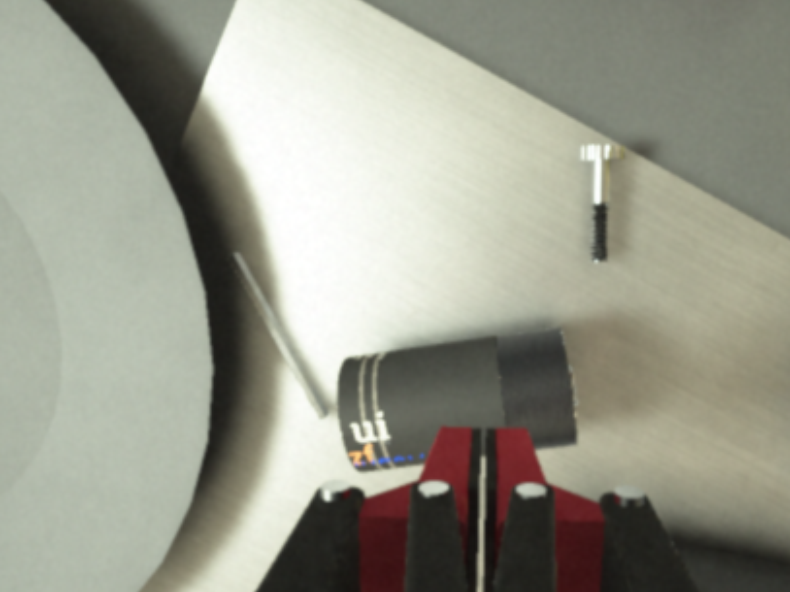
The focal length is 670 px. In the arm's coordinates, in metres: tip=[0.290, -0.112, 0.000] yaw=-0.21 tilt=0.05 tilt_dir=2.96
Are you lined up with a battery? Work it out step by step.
Battery: at (455, 393)
Spot straight below the gripper: (489, 428)
Error right in the picture ≈ -0.009 m
Error up in the picture ≈ 0.008 m
Picture right, in the arm's axes = (cos(yaw), sin(yaw)) = (cos(-0.21), sin(-0.21)) = (0.978, -0.208)
Picture up, in the arm's axes = (-sin(yaw), cos(yaw)) = (0.208, 0.978)
Move = error right × picture right + error up × picture up = -0.009 × (0.978, -0.208) + 0.008 × (0.208, 0.978) = (-0.007, 0.010) m
Goal = tip + move = (0.290, -0.112) + (-0.007, 0.010) = (0.283, -0.102) m
Length of the move = √((-0.007)² + 0.010²) = 0.012 m
Lined up (within 0.02 m)? 0.012 < 0.02, so yes
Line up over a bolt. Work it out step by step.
Bolt: at (600, 193)
Spot straight below the gripper: (489, 428)
Error right in the picture ≈ 0.027 m
Error up in the picture ≈ 0.059 m
Picture right, in the arm's axes = (cos(yaw), sin(yaw)) = (cos(-0.21), sin(-0.21)) = (0.978, -0.208)
Picture up, in the arm's axes = (-sin(yaw), cos(yaw)) = (0.208, 0.978)
Move = error right × picture right + error up × picture up = 0.027 × (0.978, -0.208) + 0.059 × (0.208, 0.978) = (0.039, 0.052) m
Goal = tip + move = (0.290, -0.112) + (0.039, 0.052) = (0.329, -0.060) m
Length of the move = √(0.039² + 0.052²) = 0.065 m
Already lined up (within 0.02 m)? 0.065 ≥ 0.02, so no
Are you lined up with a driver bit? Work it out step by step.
Driver bit: at (278, 334)
Spot straight below the gripper: (489, 428)
Error right in the picture ≈ -0.065 m
Error up in the picture ≈ 0.016 m
Picture right, in the arm's axes = (cos(yaw), sin(yaw)) = (cos(-0.21), sin(-0.21)) = (0.978, -0.208)
Picture up, in the arm's axes = (-sin(yaw), cos(yaw)) = (0.208, 0.978)
Move = error right × picture right + error up × picture up = -0.065 × (0.978, -0.208) + 0.016 × (0.208, 0.978) = (-0.060, 0.029) m
Goal = tip + move = (0.290, -0.112) + (-0.060, 0.029) = (0.230, -0.083) m
Length of the move = √((-0.060)² + 0.029²) = 0.067 m
Lined up (within 0.02 m)? 0.067 ≥ 0.02, so no
